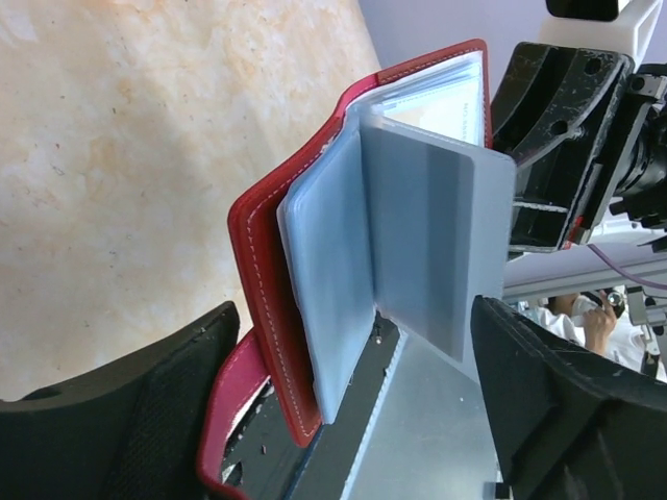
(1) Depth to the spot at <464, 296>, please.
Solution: Measured from the camera, the spot at <464, 296> is 14.7 cm away.
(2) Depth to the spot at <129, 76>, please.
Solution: Measured from the camera, the spot at <129, 76> is 27.4 cm away.
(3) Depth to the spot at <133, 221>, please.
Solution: Measured from the camera, the spot at <133, 221> is 25.5 cm away.
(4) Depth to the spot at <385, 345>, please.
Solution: Measured from the camera, the spot at <385, 345> is 48.5 cm away.
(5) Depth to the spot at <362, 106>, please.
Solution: Measured from the camera, the spot at <362, 106> is 14.9 cm away.
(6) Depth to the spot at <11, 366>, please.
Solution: Measured from the camera, the spot at <11, 366> is 19.0 cm away.
